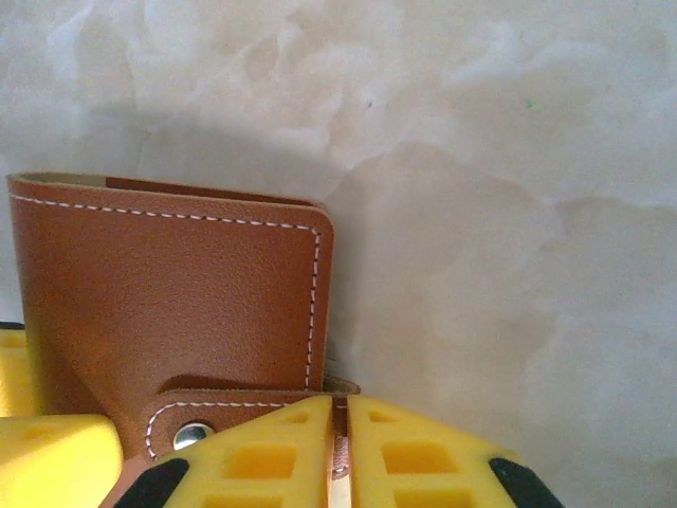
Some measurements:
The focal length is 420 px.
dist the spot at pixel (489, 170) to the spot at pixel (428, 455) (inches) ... 2
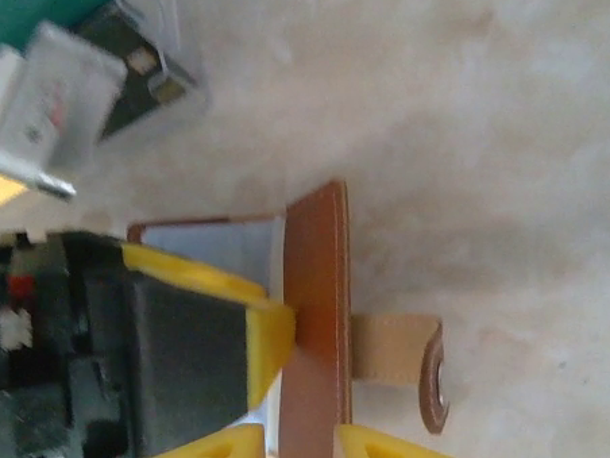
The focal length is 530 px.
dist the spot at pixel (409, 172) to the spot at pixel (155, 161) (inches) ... 5
